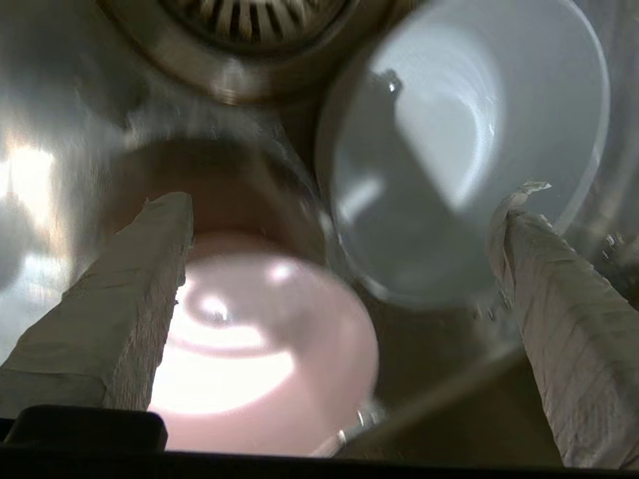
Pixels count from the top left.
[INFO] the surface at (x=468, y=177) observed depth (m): 0.241
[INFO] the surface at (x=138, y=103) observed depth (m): 0.174
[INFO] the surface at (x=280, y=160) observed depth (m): 0.200
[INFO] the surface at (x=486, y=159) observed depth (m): 0.239
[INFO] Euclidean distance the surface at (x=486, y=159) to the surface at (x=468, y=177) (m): 0.014
